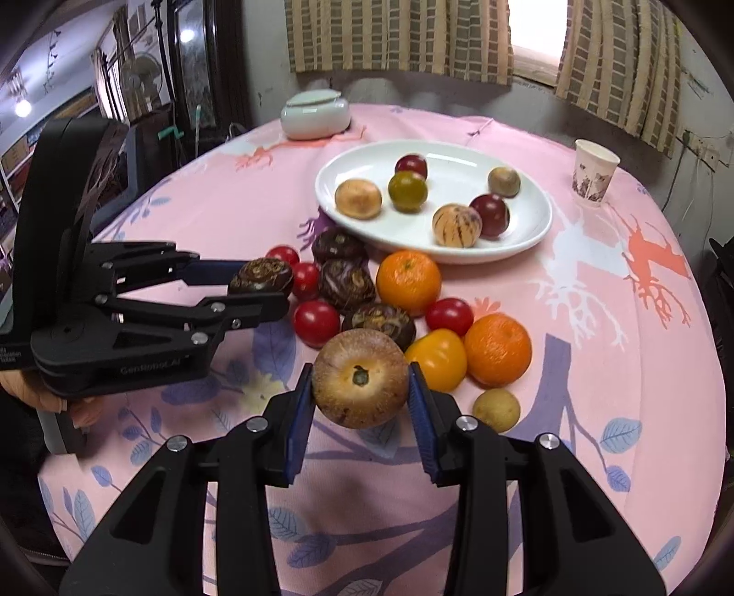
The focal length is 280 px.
Prompt: Point (x=147, y=401) closer than the tan round fruit near (x=360, y=378)?
(A) Yes
(B) No
Response: (B) No

Prompt: Is point (x=505, y=77) at less than 300 mm from the camera?
(A) Yes
(B) No
Response: (B) No

Prompt: For this image, determine the depth of point (x=322, y=376).
(A) 31 mm
(B) 57 mm
(C) 198 mm
(D) 107 mm
Response: (D) 107 mm

Prompt: Depth to point (x=321, y=309), please.
(A) 364 mm
(B) 179 mm
(C) 742 mm
Response: (B) 179 mm

